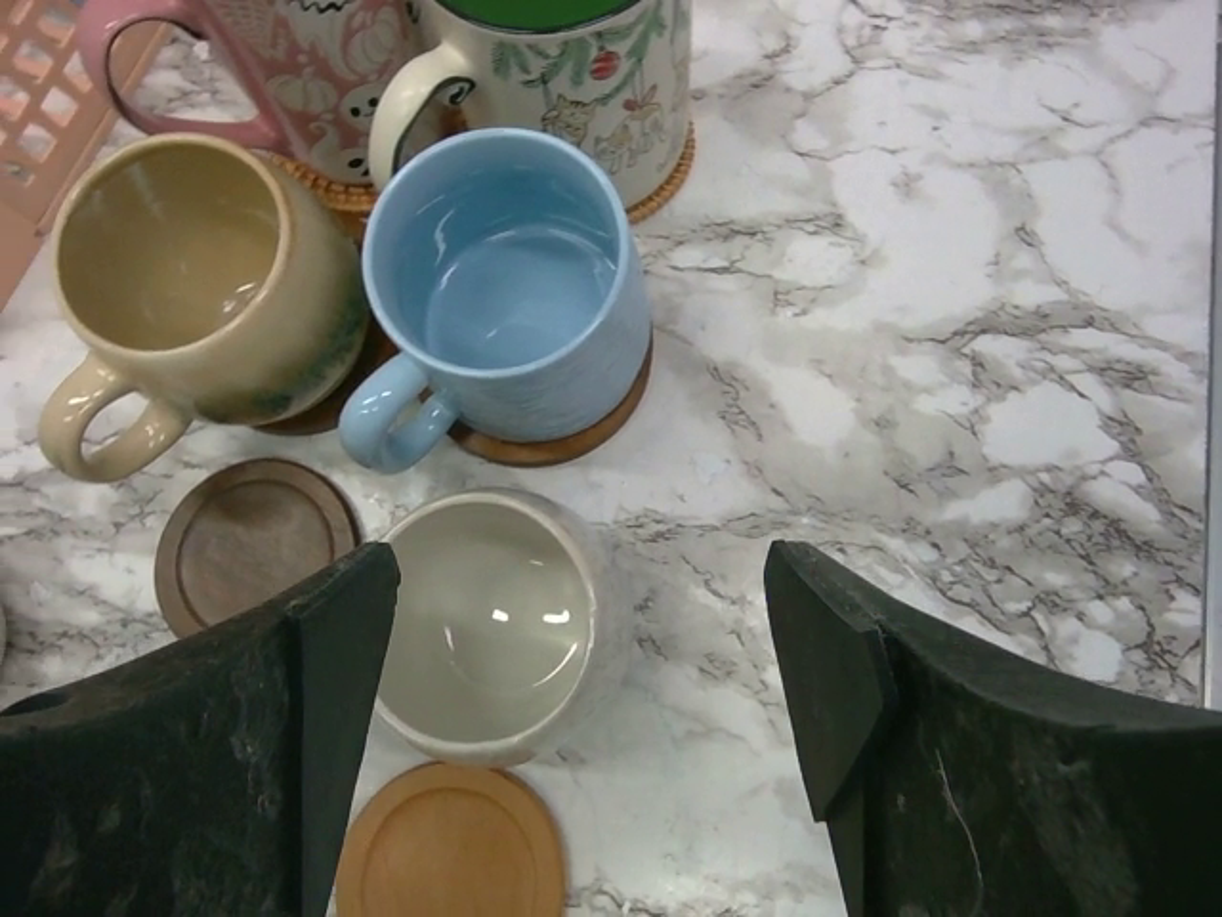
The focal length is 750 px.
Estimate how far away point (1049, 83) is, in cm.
37.0
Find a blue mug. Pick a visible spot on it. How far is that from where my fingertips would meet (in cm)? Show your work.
Where the fingertips would meet: pixel (580, 554), depth ≈ 14.9 cm
Blue mug: pixel (503, 262), depth ≈ 33.5 cm
Ahead = object depth - fingertip depth = 33.5 - 14.9 = 18.6 cm
Right of the fingertips ≈ -4.3 cm
Down from the fingertips ≈ -10.7 cm
Total distance = √(ahead² + right² + down²) = √(18.6² + (-4.3)² + (-10.7)²) = 21.9 cm
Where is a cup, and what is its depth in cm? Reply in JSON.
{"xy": [210, 277], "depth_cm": 31.8}
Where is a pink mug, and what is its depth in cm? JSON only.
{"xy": [316, 62], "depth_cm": 27.7}
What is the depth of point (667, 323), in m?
0.35
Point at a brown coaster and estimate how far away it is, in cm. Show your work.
Pixel: (264, 524)
Edge pixels: (155, 586), (331, 485)
Span in the image = √((331 - 155)² + (586 - 485)²) = 203 px
Actual span ≈ 8.6 cm
Distance from the camera = focal length × actual span / span in the image = 750 × 8.6 / 203 = 31.8 cm
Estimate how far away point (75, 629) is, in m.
0.32
